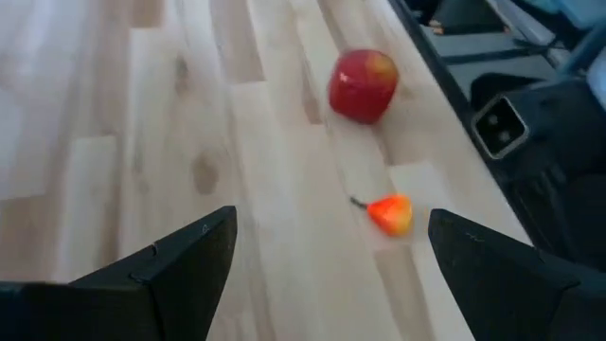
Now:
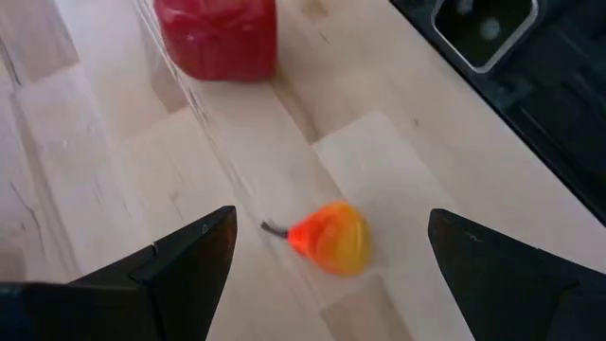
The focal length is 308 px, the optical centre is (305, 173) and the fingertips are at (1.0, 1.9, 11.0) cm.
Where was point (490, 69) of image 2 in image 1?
[499, 158]
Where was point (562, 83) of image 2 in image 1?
[536, 176]
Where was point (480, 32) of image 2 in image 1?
[498, 136]
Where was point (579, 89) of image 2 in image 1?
[543, 181]
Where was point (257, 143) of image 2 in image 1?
[356, 156]
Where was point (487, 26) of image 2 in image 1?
[502, 133]
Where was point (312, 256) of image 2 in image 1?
[376, 221]
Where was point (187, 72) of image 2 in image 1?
[334, 107]
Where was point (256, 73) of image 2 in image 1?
[369, 119]
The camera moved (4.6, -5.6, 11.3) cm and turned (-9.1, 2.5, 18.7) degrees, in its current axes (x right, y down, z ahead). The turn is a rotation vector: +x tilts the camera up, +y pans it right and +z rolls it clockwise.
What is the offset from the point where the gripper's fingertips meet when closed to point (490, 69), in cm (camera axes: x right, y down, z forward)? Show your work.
Match in image 1: (499, 158)
Lens distortion: small, but the point shifts too little to triangulate reliably
Estimated depth ≈ 15.3 cm
Right of the camera = (x - centre x) × depth / focal length = (490 - 305) × 15.3 / 308 = 9.2 cm
Down from the camera = (y - centre y) × depth / focal length = (69 - 173) × 15.3 / 308 = -5.2 cm
From the fingertips = (right, down, depth) - fingertips = (9.2, -5.2, 15.3) - (1.0, 1.9, 11.0) = (8.2, -7.1, 4.3) cm
If I closed now, would that point be between the fingertips? no
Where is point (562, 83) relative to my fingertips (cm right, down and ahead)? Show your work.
Match in image 1: (536, 176)
Lens distortion: small
Corrected for the turn = (536, 176) rotated by (9.1, -2.5, -18.7) degrees = (503, 56)
Shift in x = 503 - 562 = -59 px
Pixels from centre = 503 - 305 = 198 px
Depth = (focal length × move right - pixels from centre × move ahead) / shift = (308 × 4.6 - 198 × 11.3) / (-59) = (1416.8 - 2237.4) / (-59) = -820.6 / (-59) = 13.9 cm
Right of the camera ≈ 11.8 cm
Down from the camera ≈ -4.1 cm
From the fingertips = (right, down, depth) - fingertips = (11.8, -4.1, 13.9) - (1.0, 1.9, 11.0) = (10.8, -6.0, 2.9) cm
If I closed now, would that point be between the fingertips? no
